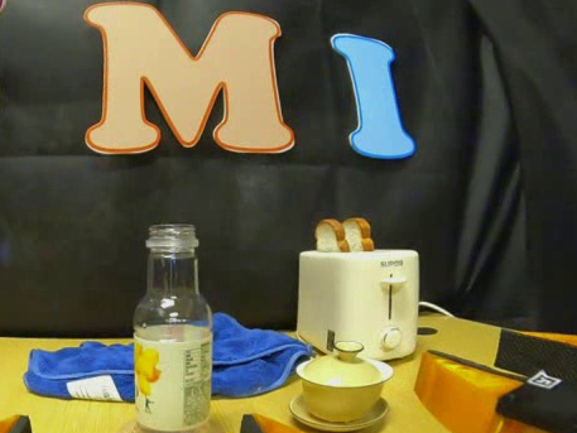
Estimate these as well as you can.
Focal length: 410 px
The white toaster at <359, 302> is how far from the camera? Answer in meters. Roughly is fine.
0.49 m

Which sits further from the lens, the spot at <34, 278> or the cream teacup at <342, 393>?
The spot at <34, 278>

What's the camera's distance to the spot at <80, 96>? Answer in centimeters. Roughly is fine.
55 cm

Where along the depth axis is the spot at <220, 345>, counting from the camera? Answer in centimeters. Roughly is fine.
46 cm

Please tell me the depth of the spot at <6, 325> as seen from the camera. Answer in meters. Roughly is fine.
0.51 m

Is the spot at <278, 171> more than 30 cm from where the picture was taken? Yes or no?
Yes

